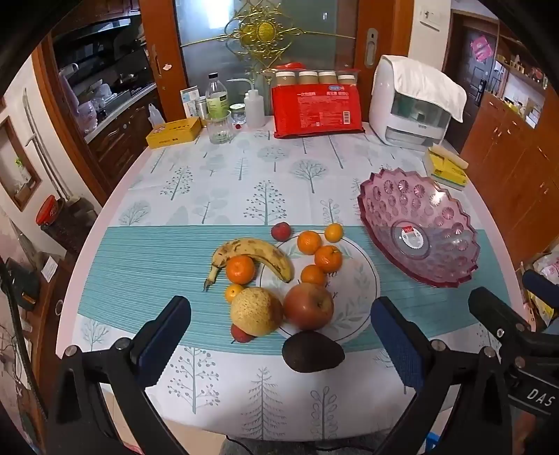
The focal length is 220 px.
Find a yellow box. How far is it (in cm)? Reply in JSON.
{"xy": [173, 132], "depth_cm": 57.9}
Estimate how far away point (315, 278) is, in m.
0.31
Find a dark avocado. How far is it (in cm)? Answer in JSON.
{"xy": [312, 352], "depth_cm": 22.6}
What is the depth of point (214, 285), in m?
0.34
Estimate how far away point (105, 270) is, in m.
0.35
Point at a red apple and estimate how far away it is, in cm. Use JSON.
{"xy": [307, 306], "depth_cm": 25.6}
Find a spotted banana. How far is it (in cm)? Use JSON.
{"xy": [256, 253], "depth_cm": 33.9}
